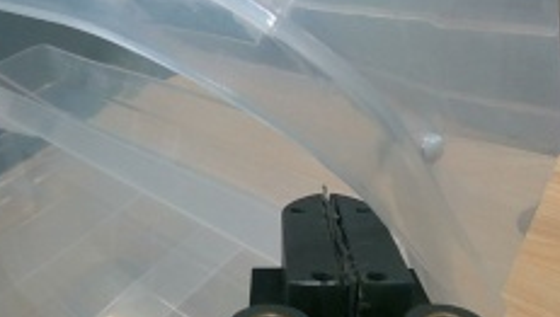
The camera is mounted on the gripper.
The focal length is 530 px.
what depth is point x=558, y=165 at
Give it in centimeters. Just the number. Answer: 43.1
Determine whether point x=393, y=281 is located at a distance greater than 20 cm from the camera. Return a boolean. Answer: False
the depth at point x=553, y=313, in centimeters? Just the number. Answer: 31.8
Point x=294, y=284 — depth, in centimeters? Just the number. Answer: 8.0
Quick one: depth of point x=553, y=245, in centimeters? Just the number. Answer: 36.3
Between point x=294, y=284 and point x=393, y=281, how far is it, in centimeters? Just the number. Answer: 1.5
